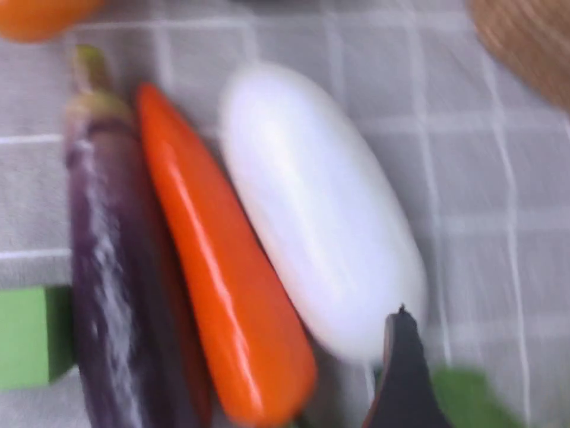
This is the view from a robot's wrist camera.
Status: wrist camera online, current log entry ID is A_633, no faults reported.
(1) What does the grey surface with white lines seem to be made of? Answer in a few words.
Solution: Fabric
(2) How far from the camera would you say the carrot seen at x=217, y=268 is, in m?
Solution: 0.222
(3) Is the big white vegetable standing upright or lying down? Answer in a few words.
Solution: Lying down
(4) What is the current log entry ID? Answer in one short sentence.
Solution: The current log entry ID is A_633.
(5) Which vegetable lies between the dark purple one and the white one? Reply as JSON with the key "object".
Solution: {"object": "carrot"}
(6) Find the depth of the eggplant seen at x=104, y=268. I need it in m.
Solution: 0.209
